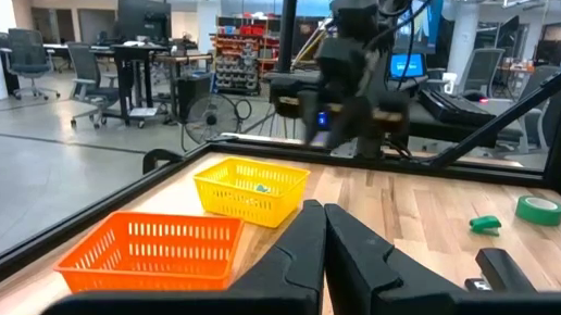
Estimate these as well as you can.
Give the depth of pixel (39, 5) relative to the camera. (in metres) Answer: Close to 4.627 metres.
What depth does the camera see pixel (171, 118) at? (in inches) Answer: Close to 152.0 inches.
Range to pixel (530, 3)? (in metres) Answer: It's 3.604 metres away.
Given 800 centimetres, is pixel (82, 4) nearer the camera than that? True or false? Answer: True.
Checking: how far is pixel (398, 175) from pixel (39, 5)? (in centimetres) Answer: Just about 552.2 centimetres.
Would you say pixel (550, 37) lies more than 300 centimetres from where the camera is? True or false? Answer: True.
